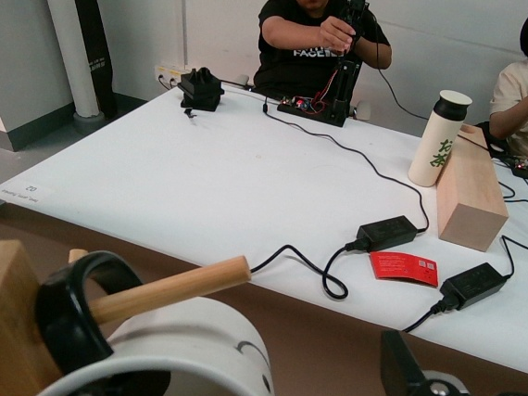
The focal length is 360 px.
The lateral correction needed for the wooden peg at (170, 287) is to the left.
To center on the cup at (190, 348), the arm must translate left.
To line the gripper up with the wooden peg at (170, 287) in its own frame, it must move 3.6 centimetres up.
The wooden peg at (170, 287) sits 12.6 centimetres from the camera.
